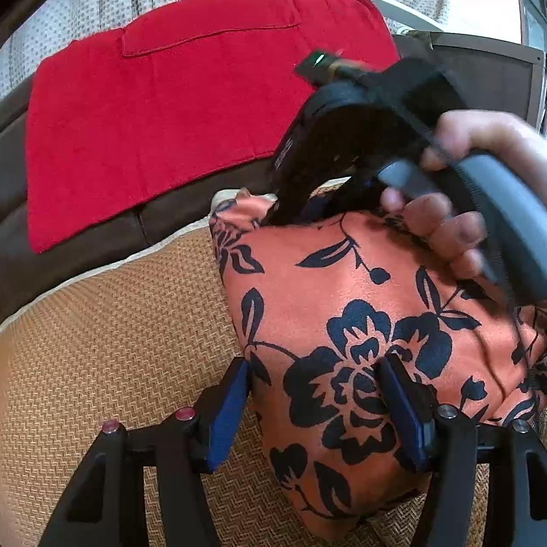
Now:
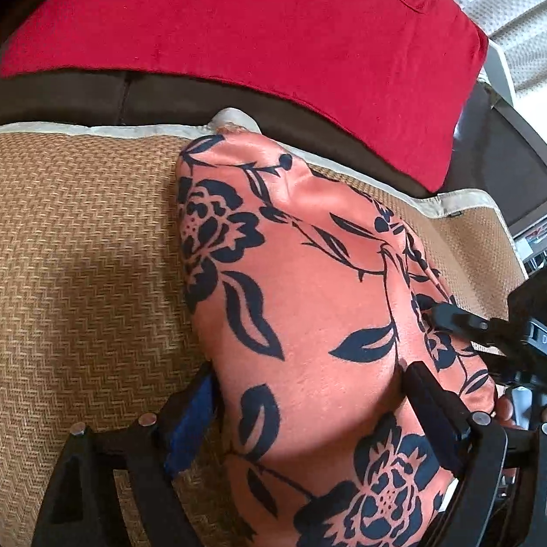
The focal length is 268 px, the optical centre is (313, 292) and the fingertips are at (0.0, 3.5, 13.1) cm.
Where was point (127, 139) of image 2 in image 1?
[156, 251]
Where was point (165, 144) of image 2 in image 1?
[184, 240]
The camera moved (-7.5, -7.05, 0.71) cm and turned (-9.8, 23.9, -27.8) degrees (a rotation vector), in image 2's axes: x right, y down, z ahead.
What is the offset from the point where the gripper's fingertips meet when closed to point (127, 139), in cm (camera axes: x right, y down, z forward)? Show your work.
Match in image 1: (156, 251)
Lens distortion: too large to triangulate
Depth ~ 16.3 cm
Right of the camera ~ -16.4 cm
Down from the camera ~ -13.4 cm
From the fingertips = (right, down, depth) - fingertips = (-16.4, -13.4, 16.3) - (0.0, 3.5, 13.1) = (-16.4, -16.9, 3.2) cm
If I closed now, would that point be between the fingertips? no
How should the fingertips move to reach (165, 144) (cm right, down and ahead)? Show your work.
Match in image 1: (184, 240)
Lens distortion: too large to triangulate
Depth ~ 18.6 cm
Right of the camera ~ -13.4 cm
Down from the camera ~ -13.3 cm
From the fingertips = (right, down, depth) - fingertips = (-13.4, -13.3, 18.6) - (0.0, 3.5, 13.1) = (-13.4, -16.8, 5.5) cm
If I closed now, would that point be between the fingertips? no
